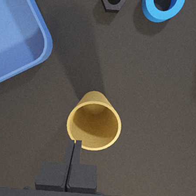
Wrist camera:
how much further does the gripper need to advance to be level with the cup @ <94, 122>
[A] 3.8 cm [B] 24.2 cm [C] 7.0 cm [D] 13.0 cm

D

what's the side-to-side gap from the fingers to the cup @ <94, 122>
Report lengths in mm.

right: 15 mm

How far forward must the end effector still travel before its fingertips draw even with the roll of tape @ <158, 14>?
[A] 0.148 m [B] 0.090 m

A

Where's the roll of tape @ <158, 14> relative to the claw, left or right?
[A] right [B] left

A

